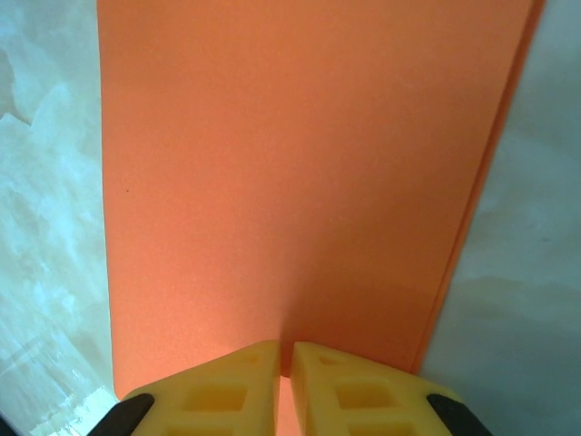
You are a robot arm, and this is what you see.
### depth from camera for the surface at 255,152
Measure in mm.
Close to 77 mm.

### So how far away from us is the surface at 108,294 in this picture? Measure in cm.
About 13.4 cm.

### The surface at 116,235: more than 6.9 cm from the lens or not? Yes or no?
Yes

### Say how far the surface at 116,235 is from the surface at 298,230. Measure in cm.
7.1 cm

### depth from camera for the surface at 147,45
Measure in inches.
Approximately 3.3 in.

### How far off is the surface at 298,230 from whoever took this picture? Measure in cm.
7.7 cm, roughly.

